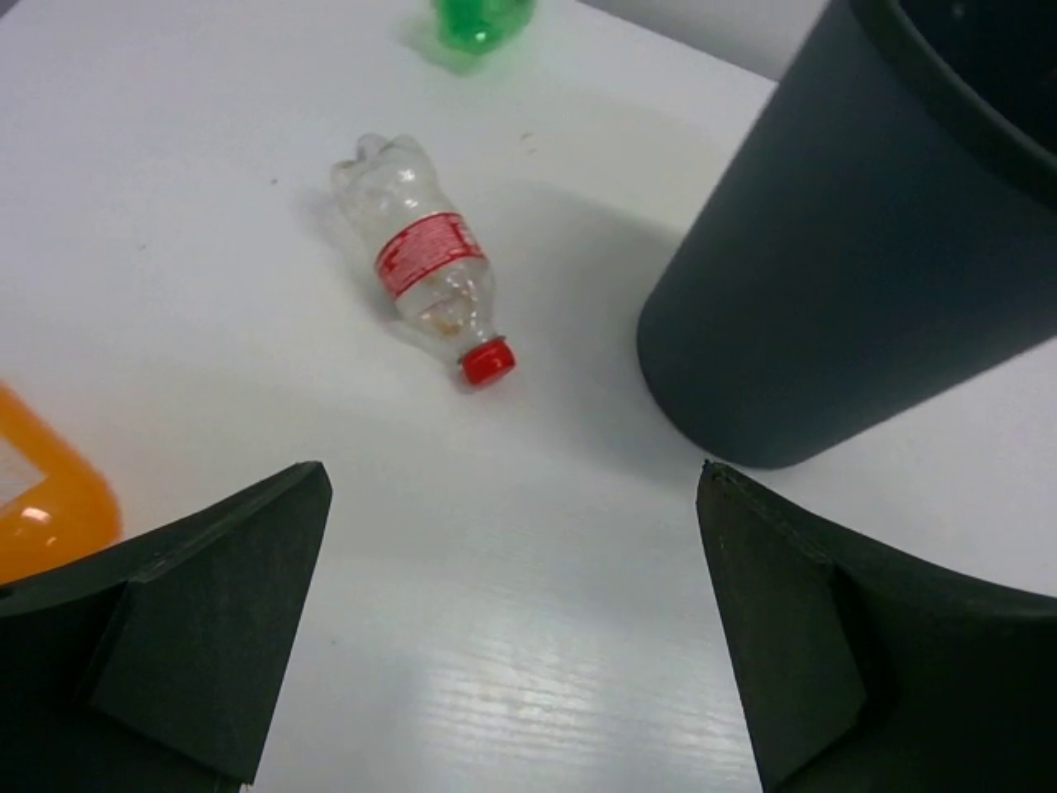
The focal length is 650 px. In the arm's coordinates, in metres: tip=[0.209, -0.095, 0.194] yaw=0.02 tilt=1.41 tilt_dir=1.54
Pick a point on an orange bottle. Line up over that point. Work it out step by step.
Orange bottle: pixel (42, 498)
Spot straight below the gripper: (397, 634)
Error right in the image ≈ -0.145 m
Error up in the image ≈ 0.033 m
Image right, in the arm's axes = (cos(yaw), sin(yaw)) = (cos(0.02), sin(0.02)) = (1.000, 0.020)
Image up, in the arm's axes = (-sin(yaw), cos(yaw)) = (-0.020, 1.000)
Move = error right × image right + error up × image up = -0.145 × (1.000, 0.020) + 0.033 × (-0.020, 1.000) = (-0.146, 0.030) m
New position = tip + move = (0.209, -0.095) + (-0.146, 0.030) = (0.063, -0.065) m
Distance to move = √((-0.146)² + 0.030²) = 0.149 m
Lined up already (within 0.02 m)? 0.149 ≥ 0.02, so no
